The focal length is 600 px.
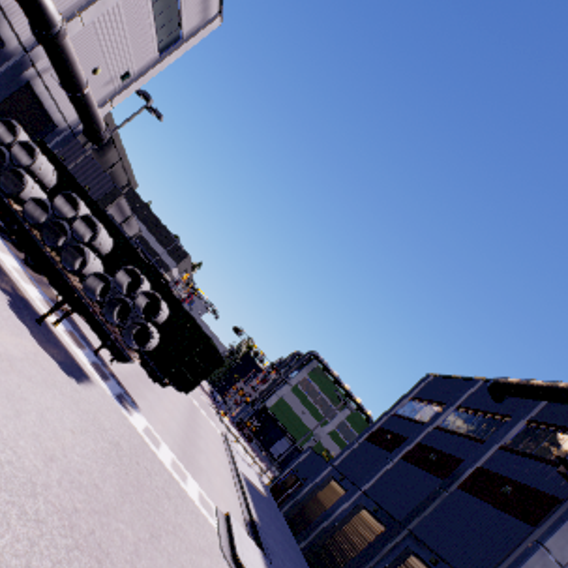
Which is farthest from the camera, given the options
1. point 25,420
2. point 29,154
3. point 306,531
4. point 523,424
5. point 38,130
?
point 306,531

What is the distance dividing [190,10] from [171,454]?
68.1 feet

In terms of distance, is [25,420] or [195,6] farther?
[195,6]

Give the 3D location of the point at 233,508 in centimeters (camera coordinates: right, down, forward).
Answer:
(-230, 916, 2499)

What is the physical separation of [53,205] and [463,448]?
82.0 ft

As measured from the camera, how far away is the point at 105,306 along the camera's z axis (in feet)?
53.5

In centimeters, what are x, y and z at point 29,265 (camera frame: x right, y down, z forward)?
(-1000, -75, 2206)

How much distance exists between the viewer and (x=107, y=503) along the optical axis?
10629 mm

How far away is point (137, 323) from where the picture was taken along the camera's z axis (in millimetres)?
16927

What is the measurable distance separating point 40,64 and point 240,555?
19393 mm

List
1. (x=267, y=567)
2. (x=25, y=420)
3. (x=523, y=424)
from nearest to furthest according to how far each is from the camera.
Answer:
(x=25, y=420), (x=267, y=567), (x=523, y=424)

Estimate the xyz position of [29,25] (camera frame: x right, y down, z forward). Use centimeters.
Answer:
(-882, -890, 1912)

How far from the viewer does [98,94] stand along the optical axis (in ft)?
93.2

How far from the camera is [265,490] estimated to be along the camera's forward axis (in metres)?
45.9

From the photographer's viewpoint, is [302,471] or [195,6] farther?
[302,471]

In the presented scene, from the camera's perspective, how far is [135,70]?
1152 inches

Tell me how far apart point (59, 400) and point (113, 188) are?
133 feet

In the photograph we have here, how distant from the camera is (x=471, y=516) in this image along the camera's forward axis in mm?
26781

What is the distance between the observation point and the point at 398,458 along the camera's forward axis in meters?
37.7

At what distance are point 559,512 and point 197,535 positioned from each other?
496 inches

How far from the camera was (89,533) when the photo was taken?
28.9 feet

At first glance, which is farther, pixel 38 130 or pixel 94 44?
pixel 38 130

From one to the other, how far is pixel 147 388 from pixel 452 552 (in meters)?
14.4
